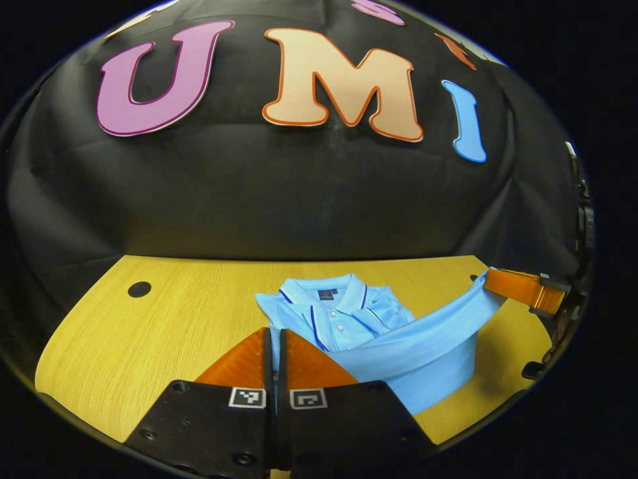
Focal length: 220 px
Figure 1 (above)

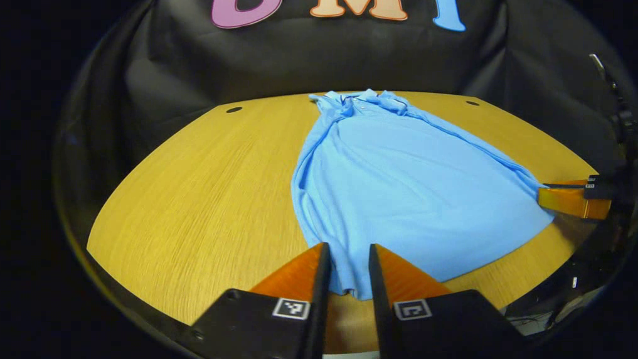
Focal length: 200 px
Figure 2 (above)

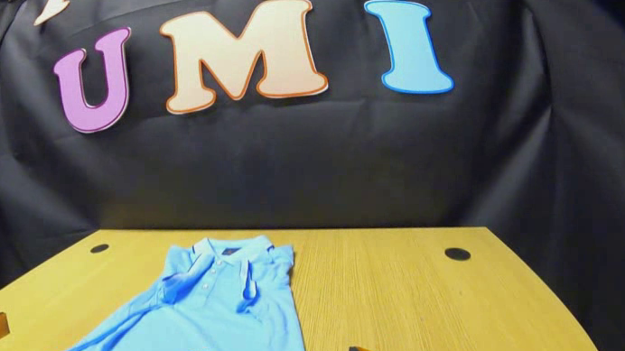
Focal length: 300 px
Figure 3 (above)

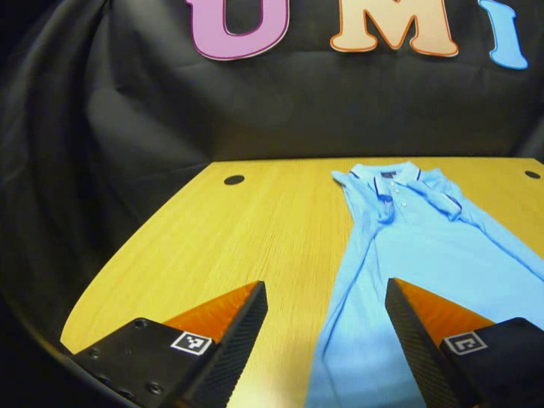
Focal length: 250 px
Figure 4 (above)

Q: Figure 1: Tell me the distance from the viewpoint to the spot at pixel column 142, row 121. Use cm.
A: 21.8
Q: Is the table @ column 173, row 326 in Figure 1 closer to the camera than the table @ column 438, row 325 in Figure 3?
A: Yes.
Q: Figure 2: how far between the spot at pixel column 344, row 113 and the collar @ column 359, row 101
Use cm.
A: 12.8
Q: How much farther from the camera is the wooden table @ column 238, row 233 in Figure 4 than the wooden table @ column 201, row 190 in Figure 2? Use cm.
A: 16.5
